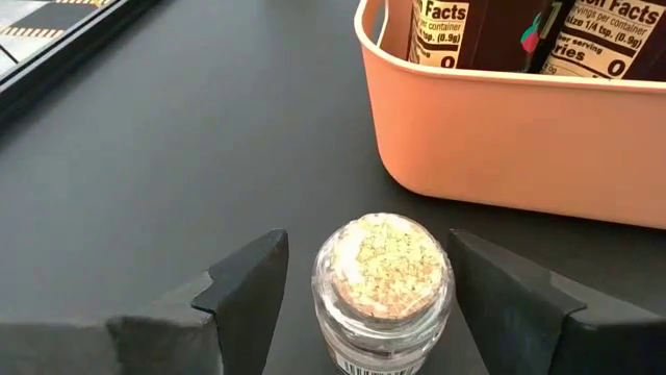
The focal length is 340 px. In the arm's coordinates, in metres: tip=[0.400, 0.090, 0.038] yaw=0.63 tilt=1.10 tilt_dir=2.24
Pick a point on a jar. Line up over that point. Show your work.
Jar: pixel (383, 273)
Going straight down, the gripper lands at: (367, 250)
Offset right in the image ≈ 0.003 m
Offset up in the image ≈ -0.017 m
Image right, in the arm's axes = (cos(yaw), sin(yaw)) = (cos(0.63), sin(0.63)) = (0.808, 0.589)
Image up, in the arm's axes = (-sin(yaw), cos(yaw)) = (-0.589, 0.808)
Move = offset right * image right + offset up * image up = 0.003 * (0.808, 0.589) + (-0.017) * (-0.589, 0.808) = (0.012, -0.012) m
Goal = tip + move = (0.400, 0.090) + (0.012, -0.012) = (0.412, 0.078) m
Distance to move = sqrt(0.012^2 + (-0.012)^2) = 0.017 m
Already lined up (within 0.02 m)? 0.017 < 0.02, so yes
